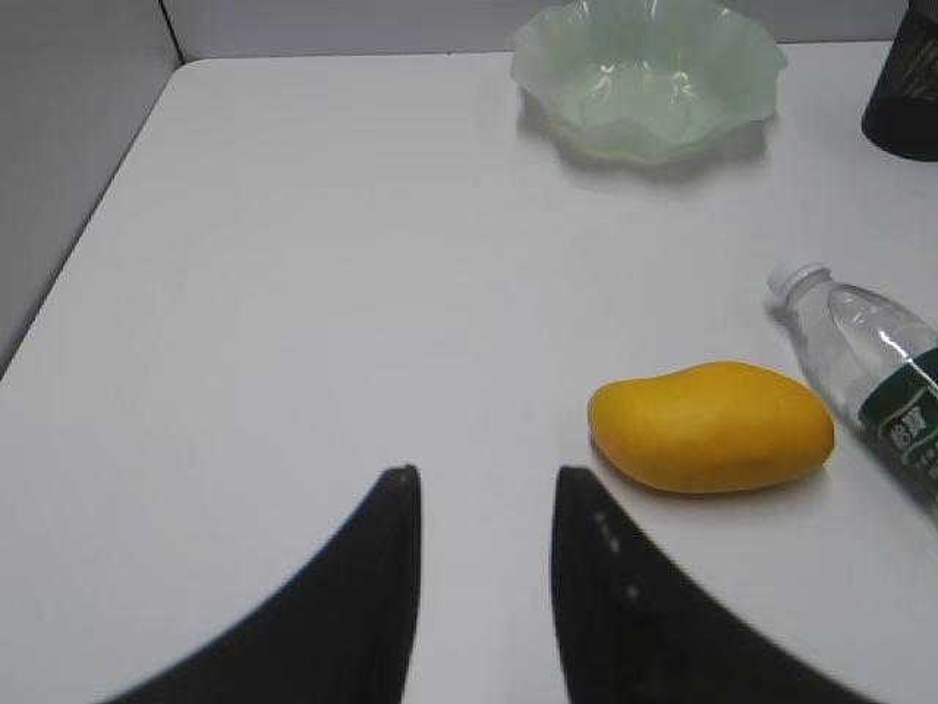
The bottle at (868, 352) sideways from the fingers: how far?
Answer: 20.1 cm to the right to line up with the bottle at (868, 352).
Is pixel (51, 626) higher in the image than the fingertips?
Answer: No.
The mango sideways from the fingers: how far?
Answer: 11.5 cm to the right to line up with the mango.
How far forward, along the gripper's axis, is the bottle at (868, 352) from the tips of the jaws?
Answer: It's 24.7 cm.
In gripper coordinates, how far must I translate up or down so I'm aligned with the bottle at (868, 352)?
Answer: The up/down move of the end effector in its own frame that lines it up with the bottle at (868, 352) is 7.1 cm down.
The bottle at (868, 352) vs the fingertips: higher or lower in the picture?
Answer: In the picture, the bottle at (868, 352) appears higher than the fingertips.
